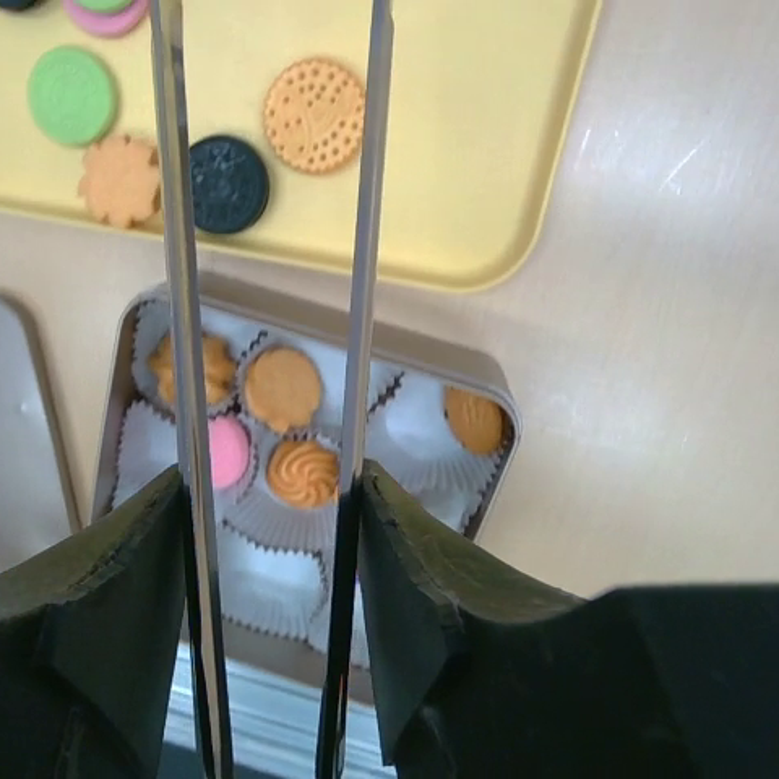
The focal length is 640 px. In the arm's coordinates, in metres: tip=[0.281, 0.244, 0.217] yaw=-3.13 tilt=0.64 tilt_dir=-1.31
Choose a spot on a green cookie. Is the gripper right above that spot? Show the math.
Green cookie: at (72, 93)
Spot straight below the gripper: (356, 338)
Offset right in the picture: about -0.137 m
Offset up in the picture: about 0.121 m
Picture right, in the arm's axes = (cos(yaw), sin(yaw)) = (cos(-3.13), sin(-3.13)) = (-1.000, -0.012)
Picture up, in the arm's axes = (-sin(yaw), cos(yaw)) = (0.012, -1.000)
Move = offset right * picture right + offset up * picture up = -0.137 * (-1.000, -0.012) + 0.121 * (0.012, -1.000) = (0.138, -0.119) m
Target = tip + move = (0.281, 0.244) + (0.138, -0.119) = (0.419, 0.125) m
Length of the move = sqrt(0.138^2 + (-0.119)^2) = 0.182 m
Lined up (within 0.02 m)? 0.182 >= 0.02, so no
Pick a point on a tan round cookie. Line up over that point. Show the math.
Tan round cookie: at (317, 98)
Spot straight below the gripper: (356, 338)
Offset right in the picture: about -0.017 m
Offset up in the picture: about 0.112 m
Picture right, in the arm's axes = (cos(yaw), sin(yaw)) = (cos(-3.13), sin(-3.13)) = (-1.000, -0.012)
Picture up, in the arm's axes = (-sin(yaw), cos(yaw)) = (0.012, -1.000)
Move = offset right * picture right + offset up * picture up = -0.017 * (-1.000, -0.012) + 0.112 * (0.012, -1.000) = (0.018, -0.112) m
Target = tip + move = (0.281, 0.244) + (0.018, -0.112) = (0.299, 0.132) m
Length of the move = sqrt(0.018^2 + (-0.112)^2) = 0.113 m
Lined up before the move (within 0.02 m)? 0.113 >= 0.02, so no
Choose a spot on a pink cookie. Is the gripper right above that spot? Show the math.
Pink cookie: at (226, 437)
Spot straight below the gripper: (356, 338)
Offset right in the picture: about -0.066 m
Offset up in the picture: about -0.050 m
Picture right, in the arm's axes = (cos(yaw), sin(yaw)) = (cos(-3.13), sin(-3.13)) = (-1.000, -0.012)
Picture up, in the arm's axes = (-sin(yaw), cos(yaw)) = (0.012, -1.000)
Move = offset right * picture right + offset up * picture up = -0.066 * (-1.000, -0.012) + (-0.050) * (0.012, -1.000) = (0.065, 0.051) m
Target = tip + move = (0.281, 0.244) + (0.065, 0.051) = (0.346, 0.295) m
Length of the move = sqrt(0.065^2 + 0.051^2) = 0.083 m
Lined up (within 0.02 m)? 0.083 >= 0.02, so no
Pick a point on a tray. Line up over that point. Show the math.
Tray: at (486, 73)
Spot straight below the gripper: (356, 338)
Offset right in the picture: about 0.057 m
Offset up in the picture: about 0.120 m
Picture right, in the arm's axes = (cos(yaw), sin(yaw)) = (cos(-3.13), sin(-3.13)) = (-1.000, -0.012)
Picture up, in the arm's axes = (-sin(yaw), cos(yaw)) = (0.012, -1.000)
Move = offset right * picture right + offset up * picture up = 0.057 * (-1.000, -0.012) + 0.120 * (0.012, -1.000) = (-0.056, -0.121) m
Target = tip + move = (0.281, 0.244) + (-0.056, -0.121) = (0.225, 0.123) m
Length of the move = sqrt((-0.056)^2 + (-0.121)^2) = 0.133 m
Lined up before the move (within 0.02 m)? 0.133 >= 0.02, so no
